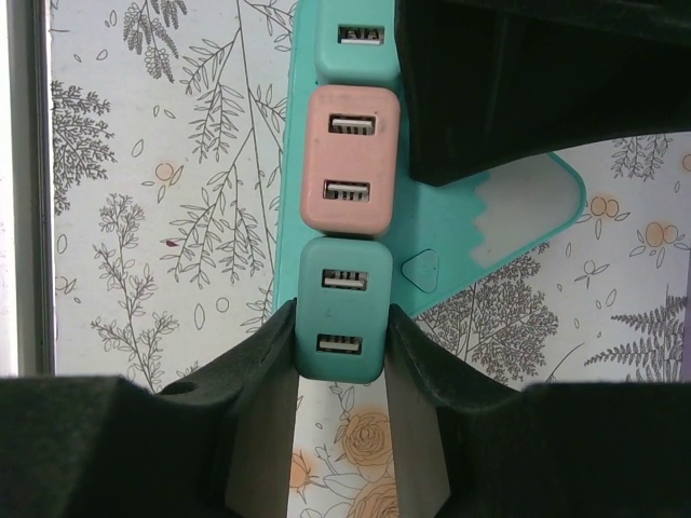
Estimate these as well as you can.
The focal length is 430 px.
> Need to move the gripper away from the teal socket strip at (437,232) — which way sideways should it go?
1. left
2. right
1
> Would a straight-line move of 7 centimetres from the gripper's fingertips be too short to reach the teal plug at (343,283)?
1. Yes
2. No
2
